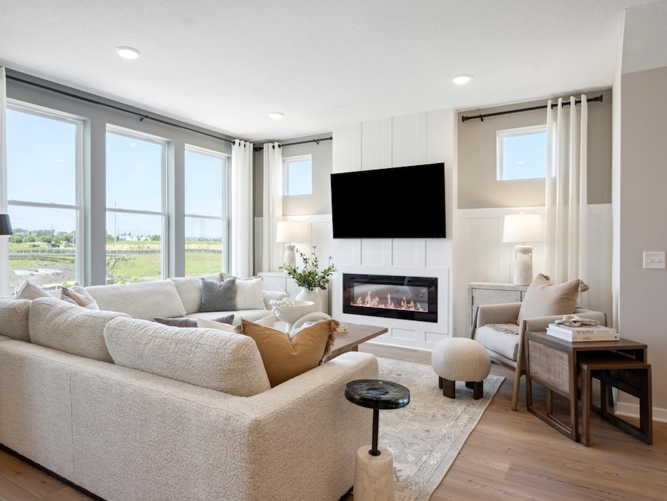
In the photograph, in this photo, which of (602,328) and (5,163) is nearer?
(602,328)

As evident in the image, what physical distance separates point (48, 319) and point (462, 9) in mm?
3091

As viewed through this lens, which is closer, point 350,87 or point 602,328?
point 602,328

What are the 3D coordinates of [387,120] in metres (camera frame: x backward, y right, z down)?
(-5.14, 0.65, -1.57)

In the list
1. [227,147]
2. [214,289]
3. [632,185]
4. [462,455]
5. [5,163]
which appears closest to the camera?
[462,455]

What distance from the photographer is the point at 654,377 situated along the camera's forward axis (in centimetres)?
292

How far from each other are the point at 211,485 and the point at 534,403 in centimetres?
263

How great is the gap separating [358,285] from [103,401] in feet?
12.8

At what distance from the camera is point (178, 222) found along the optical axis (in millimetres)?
5242

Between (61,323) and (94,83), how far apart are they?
2.86 m

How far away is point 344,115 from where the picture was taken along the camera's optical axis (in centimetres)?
506

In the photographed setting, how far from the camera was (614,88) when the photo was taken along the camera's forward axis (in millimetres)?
3870

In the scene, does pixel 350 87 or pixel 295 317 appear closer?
pixel 295 317

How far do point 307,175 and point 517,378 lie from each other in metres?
4.02

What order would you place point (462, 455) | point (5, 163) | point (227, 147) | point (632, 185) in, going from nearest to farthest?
point (462, 455) → point (632, 185) → point (5, 163) → point (227, 147)

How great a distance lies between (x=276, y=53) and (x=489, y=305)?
2.86 meters

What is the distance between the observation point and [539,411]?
300 centimetres

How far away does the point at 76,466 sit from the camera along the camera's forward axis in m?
1.87

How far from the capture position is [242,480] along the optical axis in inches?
52.6

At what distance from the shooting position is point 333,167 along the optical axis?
18.1 ft

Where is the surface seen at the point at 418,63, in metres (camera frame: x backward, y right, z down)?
(-3.57, 0.71, -1.57)

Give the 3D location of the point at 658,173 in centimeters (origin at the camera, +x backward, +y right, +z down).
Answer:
(-291, 219, -52)

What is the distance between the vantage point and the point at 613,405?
3109mm
